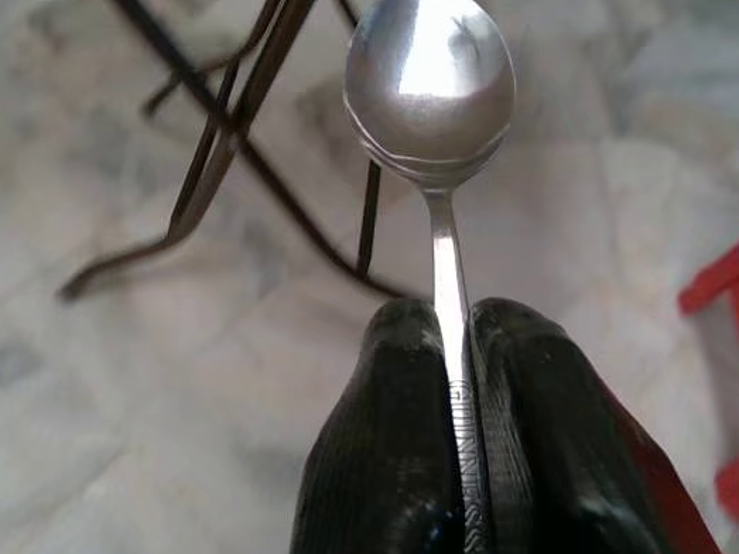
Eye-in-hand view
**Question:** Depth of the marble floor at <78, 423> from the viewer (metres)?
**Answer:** 0.739

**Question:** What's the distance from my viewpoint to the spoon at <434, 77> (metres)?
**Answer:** 0.126

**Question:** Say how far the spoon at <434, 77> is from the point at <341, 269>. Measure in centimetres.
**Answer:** 55.2

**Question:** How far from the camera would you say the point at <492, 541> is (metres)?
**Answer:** 0.065

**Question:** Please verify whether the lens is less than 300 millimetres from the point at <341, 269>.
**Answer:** nope

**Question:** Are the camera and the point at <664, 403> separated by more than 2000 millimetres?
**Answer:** nope

